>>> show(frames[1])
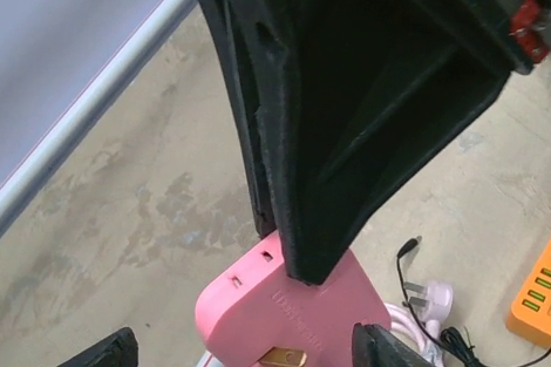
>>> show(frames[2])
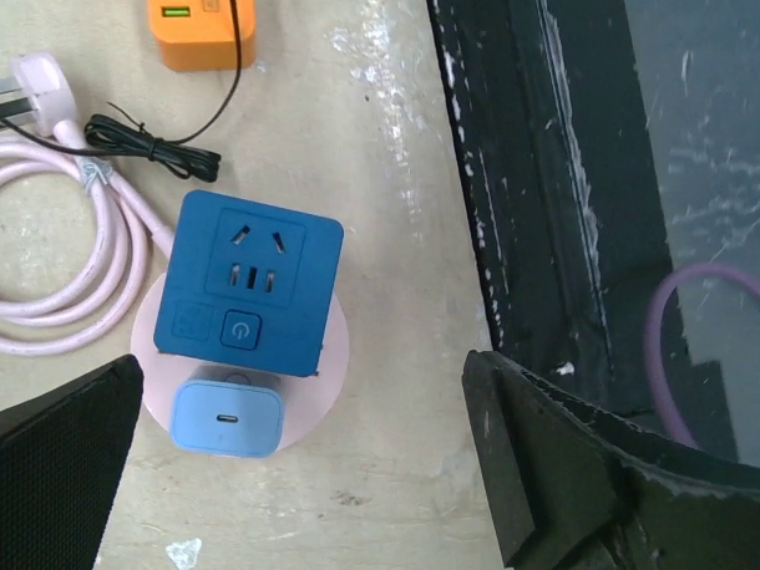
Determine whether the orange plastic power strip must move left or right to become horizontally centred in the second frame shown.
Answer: right
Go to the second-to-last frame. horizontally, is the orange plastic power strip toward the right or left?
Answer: right
